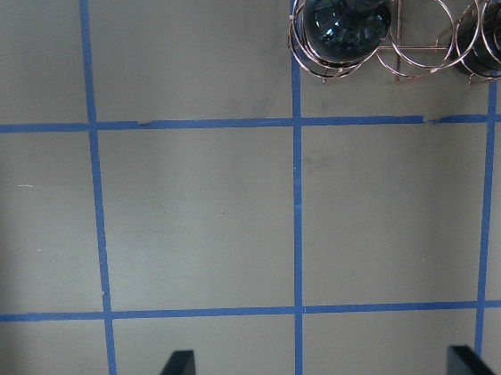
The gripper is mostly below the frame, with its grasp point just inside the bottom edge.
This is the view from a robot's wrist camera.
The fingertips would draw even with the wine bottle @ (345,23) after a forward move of 16 cm.
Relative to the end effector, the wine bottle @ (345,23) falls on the right.
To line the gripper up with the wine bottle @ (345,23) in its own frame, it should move 3 cm right and 18 cm up.
